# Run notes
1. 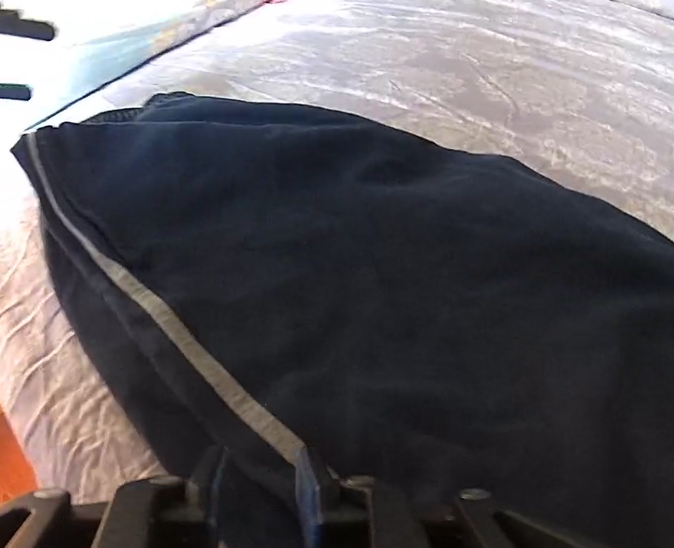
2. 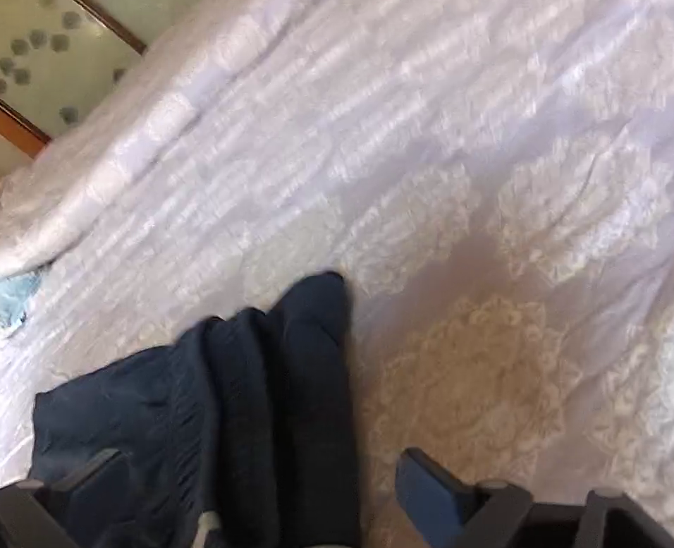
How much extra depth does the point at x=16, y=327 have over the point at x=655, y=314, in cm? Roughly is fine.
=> Around 80 cm
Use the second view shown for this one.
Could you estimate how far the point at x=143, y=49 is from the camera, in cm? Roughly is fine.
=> Around 204 cm
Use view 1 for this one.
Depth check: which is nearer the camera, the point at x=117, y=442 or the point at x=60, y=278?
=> The point at x=117, y=442
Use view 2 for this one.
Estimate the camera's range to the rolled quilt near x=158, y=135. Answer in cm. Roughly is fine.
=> Around 90 cm
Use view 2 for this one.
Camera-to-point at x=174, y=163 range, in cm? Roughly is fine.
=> Around 84 cm
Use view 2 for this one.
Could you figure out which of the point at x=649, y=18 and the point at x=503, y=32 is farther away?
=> The point at x=503, y=32
